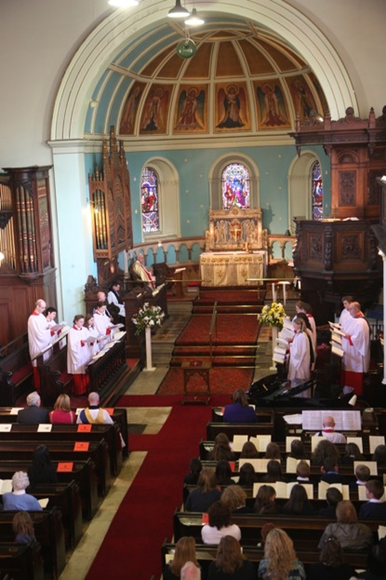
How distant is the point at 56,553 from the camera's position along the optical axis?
31.9 feet

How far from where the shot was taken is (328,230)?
17.4m

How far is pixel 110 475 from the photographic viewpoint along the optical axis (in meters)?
12.7

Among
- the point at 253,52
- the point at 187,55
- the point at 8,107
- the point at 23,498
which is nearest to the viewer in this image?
the point at 23,498

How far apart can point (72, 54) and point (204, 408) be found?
8685 millimetres

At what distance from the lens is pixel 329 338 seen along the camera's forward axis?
17969mm

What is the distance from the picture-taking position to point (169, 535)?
35.7 feet

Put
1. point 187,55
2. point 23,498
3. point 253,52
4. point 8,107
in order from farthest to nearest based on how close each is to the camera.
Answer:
point 253,52
point 8,107
point 187,55
point 23,498

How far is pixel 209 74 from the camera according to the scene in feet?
82.3

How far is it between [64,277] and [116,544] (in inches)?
399

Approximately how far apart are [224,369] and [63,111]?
697 centimetres

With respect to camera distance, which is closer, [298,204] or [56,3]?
[56,3]

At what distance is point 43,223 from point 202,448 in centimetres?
889

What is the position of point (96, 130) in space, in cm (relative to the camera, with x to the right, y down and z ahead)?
(-243, -399, 2092)

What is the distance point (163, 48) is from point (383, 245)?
11.3m

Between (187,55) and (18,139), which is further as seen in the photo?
(18,139)

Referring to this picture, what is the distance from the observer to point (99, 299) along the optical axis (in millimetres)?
18969

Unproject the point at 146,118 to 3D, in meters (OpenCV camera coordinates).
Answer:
(-1.40, -5.14, 25.05)

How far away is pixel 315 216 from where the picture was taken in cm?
2588

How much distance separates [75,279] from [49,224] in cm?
147

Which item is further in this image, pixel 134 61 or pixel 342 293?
pixel 134 61

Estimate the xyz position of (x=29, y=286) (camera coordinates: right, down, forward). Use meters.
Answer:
(-3.66, -0.07, 18.67)

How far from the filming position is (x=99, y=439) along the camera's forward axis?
12.4 meters
